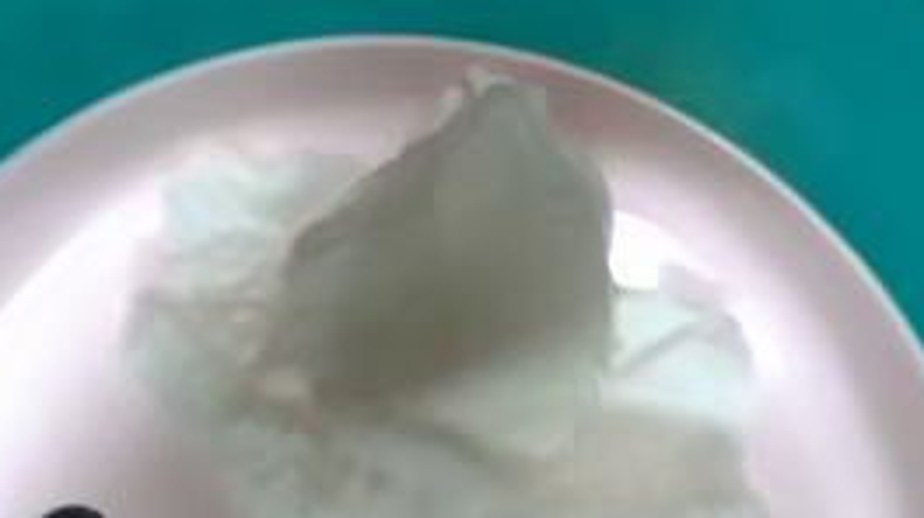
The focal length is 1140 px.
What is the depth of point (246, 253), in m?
0.190
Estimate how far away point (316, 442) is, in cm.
18.3
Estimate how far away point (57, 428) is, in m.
0.186
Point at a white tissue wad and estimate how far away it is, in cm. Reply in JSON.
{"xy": [470, 467], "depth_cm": 18.0}
